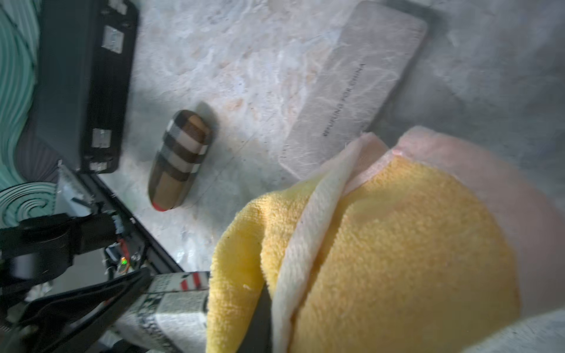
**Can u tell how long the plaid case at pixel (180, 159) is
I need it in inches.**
6.3 inches

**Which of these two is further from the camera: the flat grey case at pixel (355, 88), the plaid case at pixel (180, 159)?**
The plaid case

